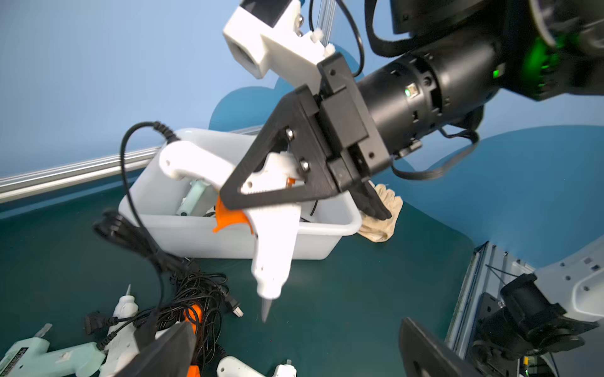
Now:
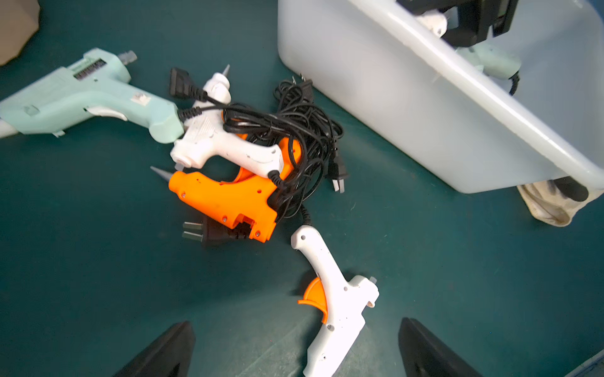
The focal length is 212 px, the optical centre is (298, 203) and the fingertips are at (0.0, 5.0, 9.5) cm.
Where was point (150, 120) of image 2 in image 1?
[75, 366]
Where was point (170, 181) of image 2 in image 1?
out of view
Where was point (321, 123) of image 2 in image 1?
[208, 281]
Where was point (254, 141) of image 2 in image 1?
[164, 325]
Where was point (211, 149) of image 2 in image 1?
[131, 354]
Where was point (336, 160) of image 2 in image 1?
[226, 299]
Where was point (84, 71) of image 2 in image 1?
[9, 366]
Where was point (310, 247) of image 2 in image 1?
[229, 372]
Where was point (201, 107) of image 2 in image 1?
[115, 330]
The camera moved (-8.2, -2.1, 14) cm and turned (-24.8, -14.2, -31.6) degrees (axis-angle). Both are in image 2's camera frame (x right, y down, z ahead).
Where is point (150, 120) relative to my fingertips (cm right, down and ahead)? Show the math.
Match in image 1: (75, 366)
Lens distortion: small, but non-square pixels can throw off triangulation
Estimated depth ≈ 17.5 cm
Right of the camera ≈ -12.2 cm
Down from the camera ≈ -6.5 cm
From the fingertips = (right, down, depth) − fingertips = (-12.2, -6.5, 17.5) − (0.0, 5.0, 9.5) = (-12.2, -11.5, 8.0) cm
If I closed now, would that point be between the fingertips? no
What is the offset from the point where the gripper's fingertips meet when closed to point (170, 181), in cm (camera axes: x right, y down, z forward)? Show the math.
Match in image 1: out of view, so can't triangulate
Estimated depth ≈ 18.2 cm
Right of the camera = (x − centre x) × depth / focal length = (170 − 298) × 18.2 / 212 = -11.0 cm
Down from the camera = (y − centre y) × depth / focal length = (181 − 203) × 18.2 / 212 = -1.9 cm
From the fingertips = (right, down, depth) − fingertips = (-11.0, -1.9, 18.2) − (0.0, 5.0, 9.5) = (-11.0, -6.9, 8.7) cm
If I closed now, would that point be between the fingertips? no
